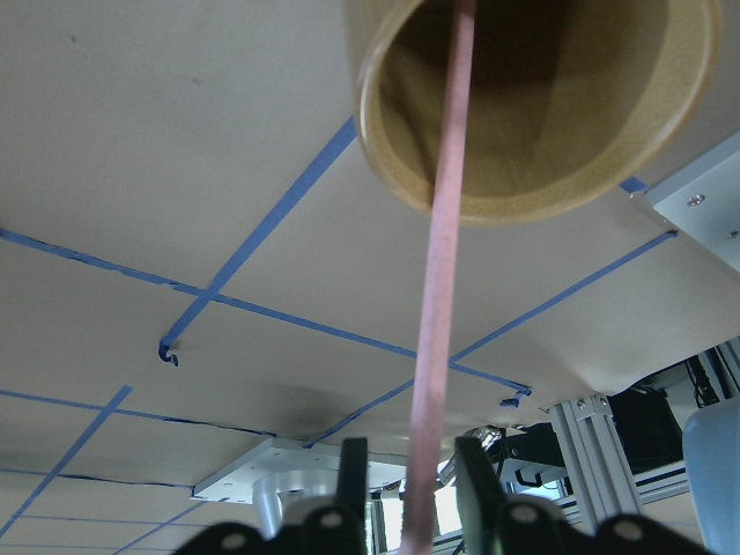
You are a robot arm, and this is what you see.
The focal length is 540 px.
Farther one, the spot at pixel [26, 297] or the spot at pixel [442, 123]? Answer in a sentence.

Ranking the spot at pixel [26, 297] and the spot at pixel [442, 123] by depth, the farther comes out as the spot at pixel [26, 297].

Is the spot at pixel [702, 464] less than 10 centimeters from the camera? Write 1 for yes and 0 for no.

0

Which of the two, the spot at pixel [308, 194] or the spot at pixel [16, 126], is further from the camera? Answer in a sentence.

Of the spot at pixel [308, 194] and the spot at pixel [16, 126], the camera is farther from the spot at pixel [308, 194].

Checking: how far is the spot at pixel [306, 74] from my camera right now? Tell me briefly.

The spot at pixel [306, 74] sits 25.5 centimeters from the camera.

